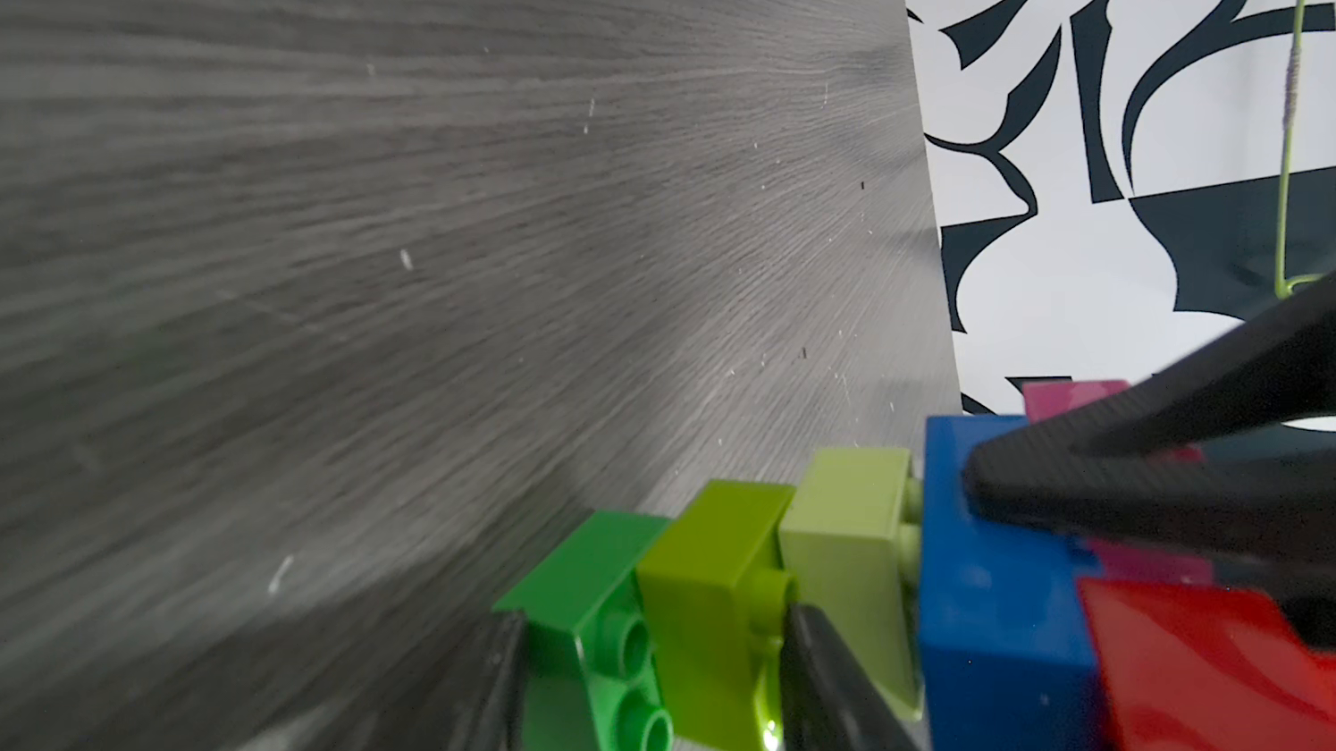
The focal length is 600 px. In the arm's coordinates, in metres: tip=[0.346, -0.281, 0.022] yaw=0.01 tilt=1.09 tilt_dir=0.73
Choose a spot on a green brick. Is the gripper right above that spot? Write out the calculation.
Green brick: at (580, 683)
Where the gripper would land: (633, 647)
Error right in the picture ≈ -0.017 m
Error up in the picture ≈ 0.001 m
Picture right, in the arm's axes = (cos(yaw), sin(yaw)) = (cos(0.01), sin(0.01)) = (1.000, 0.010)
Picture up, in the arm's axes = (-sin(yaw), cos(yaw)) = (-0.010, 1.000)
Move = error right × picture right + error up × picture up = -0.017 × (1.000, 0.010) + 0.001 × (-0.010, 1.000) = (-0.017, 0.001) m
Goal = tip + move = (0.346, -0.281) + (-0.017, 0.001) = (0.329, -0.280) m
Distance to move = √((-0.017)² + 0.001²) = 0.017 m
Lined up (within 0.02 m)? 0.017 < 0.02, so yes
